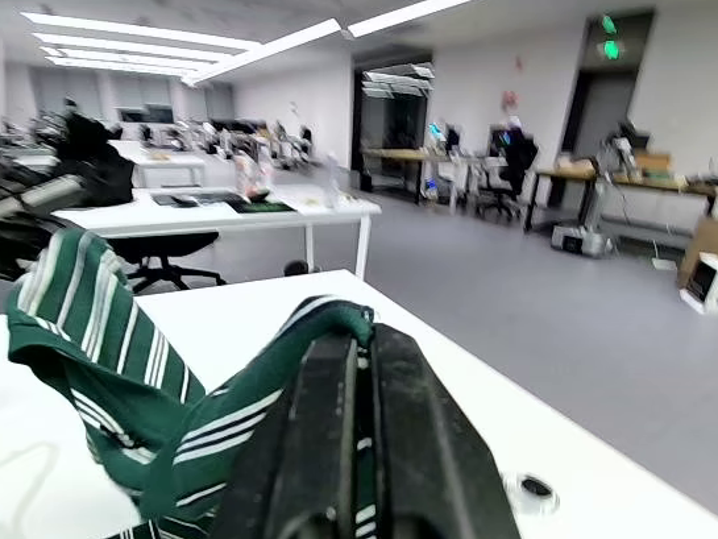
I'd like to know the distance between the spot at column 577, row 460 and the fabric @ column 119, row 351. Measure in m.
The spot at column 577, row 460 and the fabric @ column 119, row 351 are 0.404 meters apart.

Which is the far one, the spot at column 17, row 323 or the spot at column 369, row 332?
In this photo, of the spot at column 17, row 323 and the spot at column 369, row 332, the more distant one is the spot at column 17, row 323.

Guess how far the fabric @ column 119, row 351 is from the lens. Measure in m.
The fabric @ column 119, row 351 appears at a camera distance of 0.226 meters.

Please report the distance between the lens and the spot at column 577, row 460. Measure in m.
In camera coordinates, the spot at column 577, row 460 has a depth of 0.375 meters.

